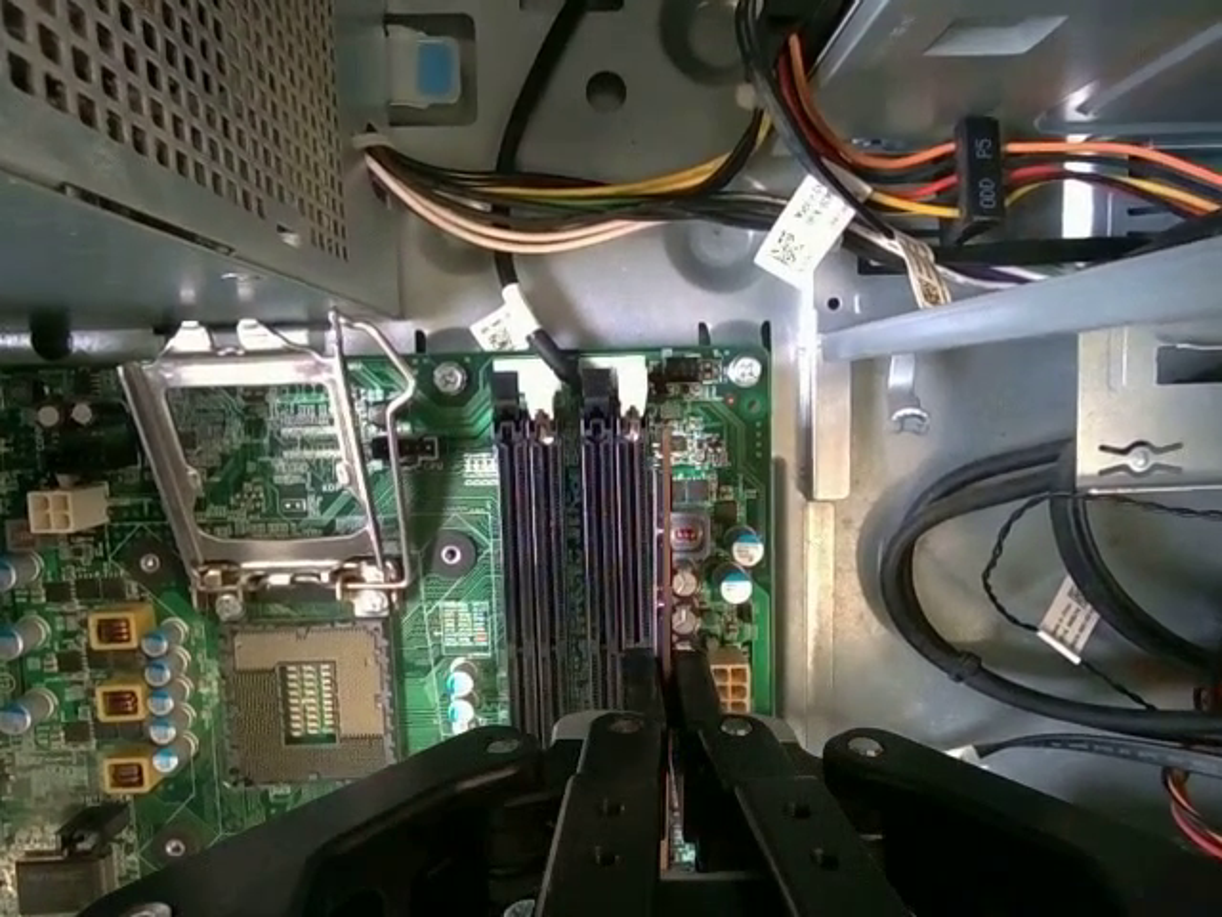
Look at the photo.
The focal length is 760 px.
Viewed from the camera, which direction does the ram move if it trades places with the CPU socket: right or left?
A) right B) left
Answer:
B) left
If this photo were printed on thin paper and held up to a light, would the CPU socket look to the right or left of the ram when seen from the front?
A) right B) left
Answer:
B) left
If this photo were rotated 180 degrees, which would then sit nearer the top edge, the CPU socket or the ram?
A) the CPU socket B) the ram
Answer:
A) the CPU socket
